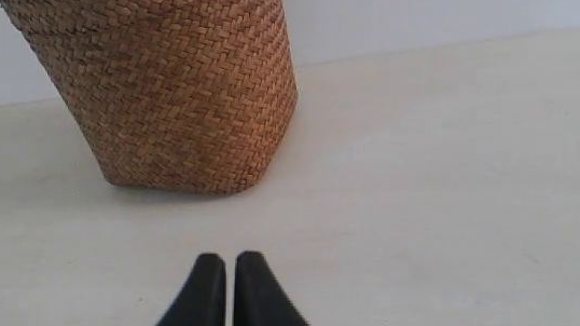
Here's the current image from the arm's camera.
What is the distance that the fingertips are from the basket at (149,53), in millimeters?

277 millimetres

